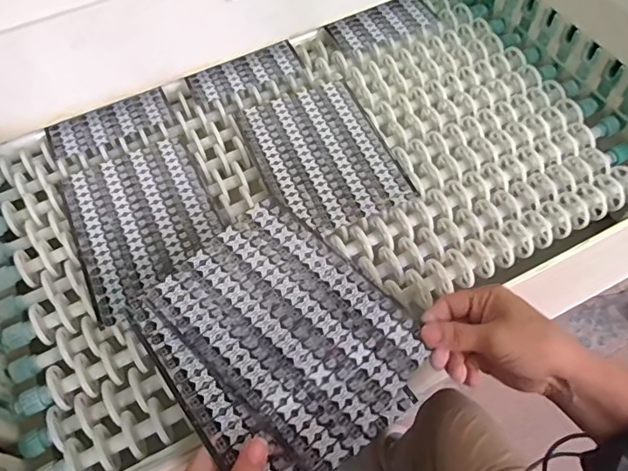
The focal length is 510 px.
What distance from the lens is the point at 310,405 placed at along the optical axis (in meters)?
0.372

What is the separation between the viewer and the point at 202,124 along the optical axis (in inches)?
24.11

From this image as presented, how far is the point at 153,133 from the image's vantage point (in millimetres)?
610

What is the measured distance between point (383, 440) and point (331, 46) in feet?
3.145

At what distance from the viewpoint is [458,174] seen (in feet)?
1.813

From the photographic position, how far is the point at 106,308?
0.474 m

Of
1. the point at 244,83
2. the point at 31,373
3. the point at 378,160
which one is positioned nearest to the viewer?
the point at 31,373

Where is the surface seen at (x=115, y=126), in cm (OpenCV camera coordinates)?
(-23.4, -12.8, 59.7)

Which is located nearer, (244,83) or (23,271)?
(23,271)

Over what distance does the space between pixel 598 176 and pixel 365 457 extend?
948 millimetres

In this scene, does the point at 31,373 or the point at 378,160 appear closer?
the point at 31,373

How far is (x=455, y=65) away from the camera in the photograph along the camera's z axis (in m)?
0.646

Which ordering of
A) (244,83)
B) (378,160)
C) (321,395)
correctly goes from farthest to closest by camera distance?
(244,83) > (378,160) > (321,395)

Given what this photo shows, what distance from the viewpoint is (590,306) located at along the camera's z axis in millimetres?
1446

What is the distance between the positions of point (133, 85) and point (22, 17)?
132 mm

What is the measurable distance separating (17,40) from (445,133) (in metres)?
0.471

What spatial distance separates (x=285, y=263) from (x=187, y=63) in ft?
1.088

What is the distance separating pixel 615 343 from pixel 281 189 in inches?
50.58

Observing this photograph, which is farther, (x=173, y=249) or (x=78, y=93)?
(x=78, y=93)

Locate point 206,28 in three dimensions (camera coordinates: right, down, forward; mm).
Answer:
(-125, -241, 589)

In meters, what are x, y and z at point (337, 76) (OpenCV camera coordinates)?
(0.030, -0.201, 0.639)

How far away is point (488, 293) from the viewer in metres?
0.402

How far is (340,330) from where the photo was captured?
40.0cm
